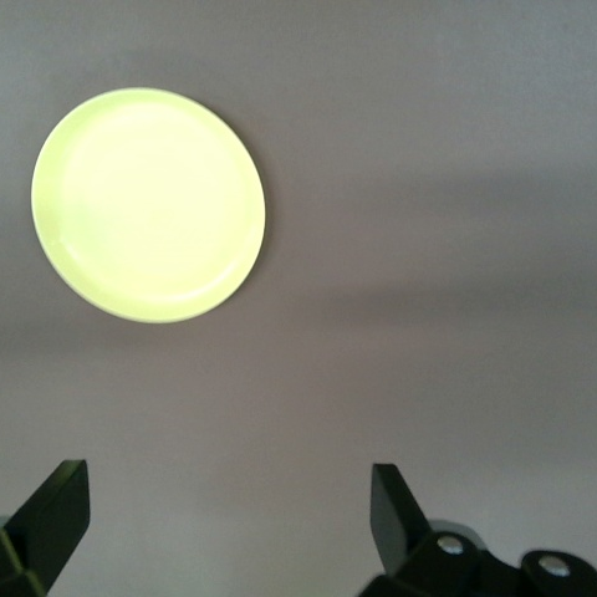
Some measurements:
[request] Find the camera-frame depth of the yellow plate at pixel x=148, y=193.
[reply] Maybe 38.9 cm.
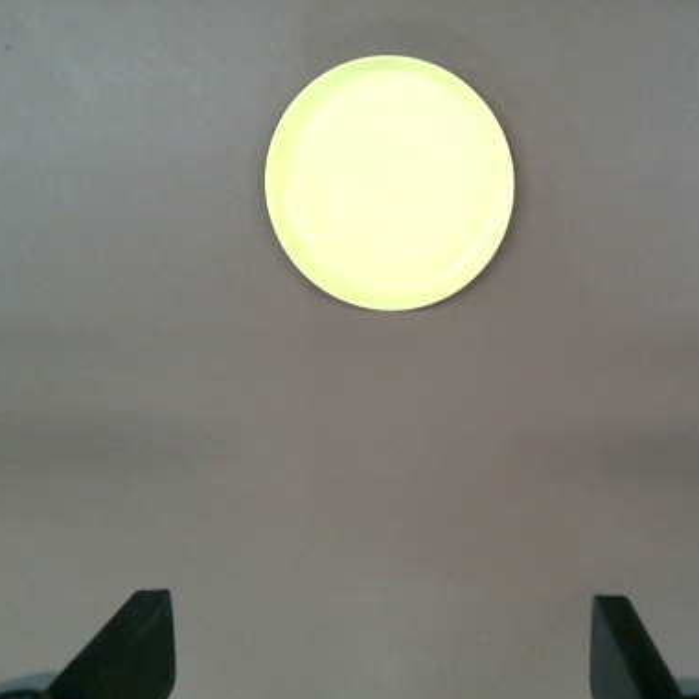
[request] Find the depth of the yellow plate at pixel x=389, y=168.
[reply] Maybe 53.8 cm.
